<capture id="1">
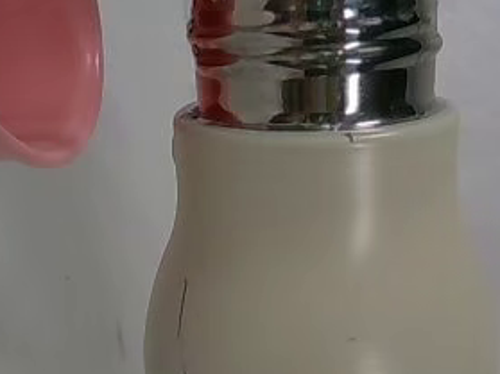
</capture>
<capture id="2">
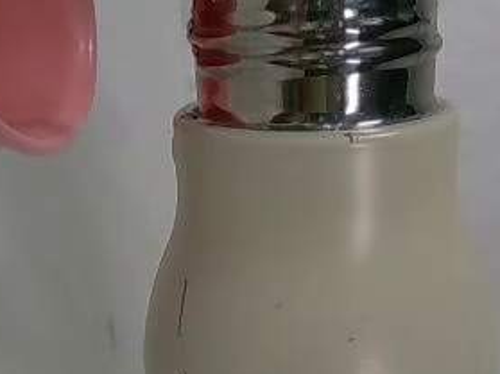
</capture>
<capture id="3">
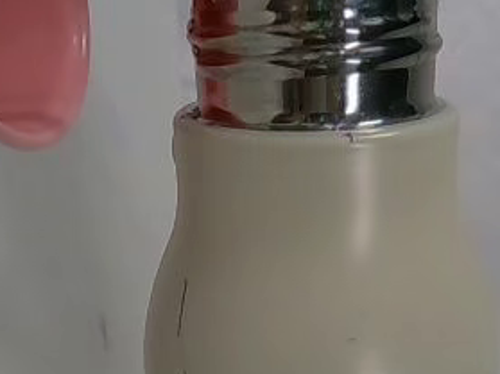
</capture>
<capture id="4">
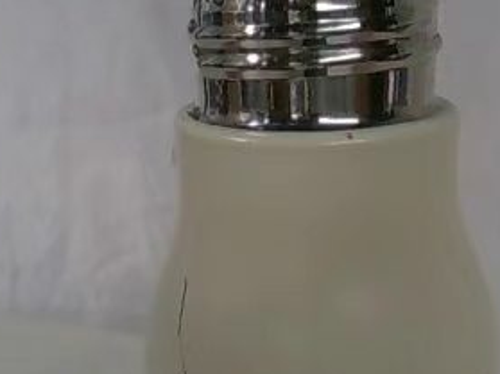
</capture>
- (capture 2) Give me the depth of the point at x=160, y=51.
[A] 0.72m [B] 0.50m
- B
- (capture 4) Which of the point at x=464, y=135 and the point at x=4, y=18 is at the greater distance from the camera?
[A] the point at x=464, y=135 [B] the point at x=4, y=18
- B
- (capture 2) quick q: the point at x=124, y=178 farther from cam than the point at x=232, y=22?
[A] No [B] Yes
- B
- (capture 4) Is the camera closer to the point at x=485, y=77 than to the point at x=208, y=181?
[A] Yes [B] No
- B
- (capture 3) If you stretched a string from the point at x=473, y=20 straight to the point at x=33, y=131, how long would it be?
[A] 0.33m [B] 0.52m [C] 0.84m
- B
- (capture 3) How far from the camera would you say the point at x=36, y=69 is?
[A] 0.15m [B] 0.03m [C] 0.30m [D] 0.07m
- A
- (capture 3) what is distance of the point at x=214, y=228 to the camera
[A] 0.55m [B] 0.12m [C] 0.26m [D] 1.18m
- B
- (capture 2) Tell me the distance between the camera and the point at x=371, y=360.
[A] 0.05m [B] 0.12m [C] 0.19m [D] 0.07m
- B
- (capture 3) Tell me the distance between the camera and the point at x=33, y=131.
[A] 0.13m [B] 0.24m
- A
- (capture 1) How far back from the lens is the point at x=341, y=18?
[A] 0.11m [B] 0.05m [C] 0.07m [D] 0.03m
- A
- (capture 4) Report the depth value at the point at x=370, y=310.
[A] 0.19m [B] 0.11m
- B
